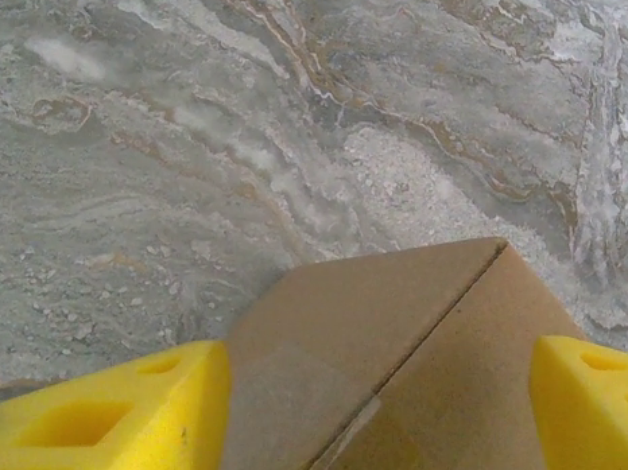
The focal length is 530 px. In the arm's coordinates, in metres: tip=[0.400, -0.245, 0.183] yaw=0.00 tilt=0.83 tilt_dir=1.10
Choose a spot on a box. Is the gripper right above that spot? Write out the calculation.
Box: pixel (437, 396)
Where the gripper would land: (213, 334)
Gap right in the image ≈ 0.021 m
Gap up in the image ≈ -0.007 m
Image right, in the arm's axes = (cos(yaw), sin(yaw)) = (cos(0.00), sin(0.00)) = (1.000, 0.000)
Image up, in the arm's axes = (-sin(yaw), cos(yaw)) = (0.000, 1.000)
Move = gap right × image right + gap up × image up = 0.021 × (1.000, 0.000) + (-0.007) × (0.000, 1.000) = (0.021, -0.007) m
Goal = tip + move = (0.400, -0.245) + (0.021, -0.007) = (0.421, -0.252) m
Distance to move = √(0.021² + (-0.007)²) = 0.022 m
Lined up (within 0.02 m)? 0.022 ≥ 0.02, so no
